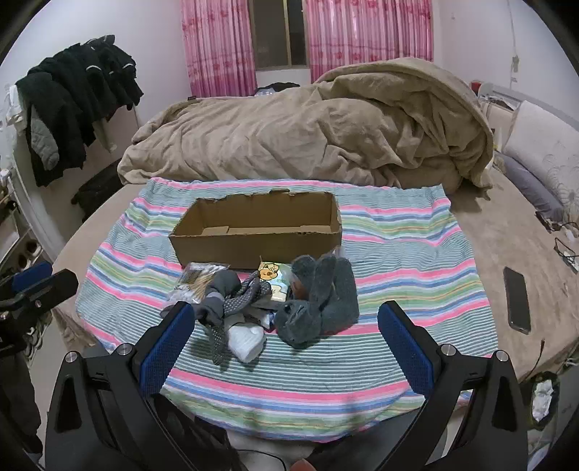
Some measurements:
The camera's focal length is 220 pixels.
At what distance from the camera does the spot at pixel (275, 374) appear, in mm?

236 millimetres

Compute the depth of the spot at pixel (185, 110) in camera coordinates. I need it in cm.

75.7 centimetres

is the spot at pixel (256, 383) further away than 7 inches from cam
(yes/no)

Yes

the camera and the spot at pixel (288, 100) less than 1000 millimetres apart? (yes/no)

Yes

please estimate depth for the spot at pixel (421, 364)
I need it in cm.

6.1 centimetres

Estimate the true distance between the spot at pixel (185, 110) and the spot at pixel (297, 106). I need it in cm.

49.3 centimetres

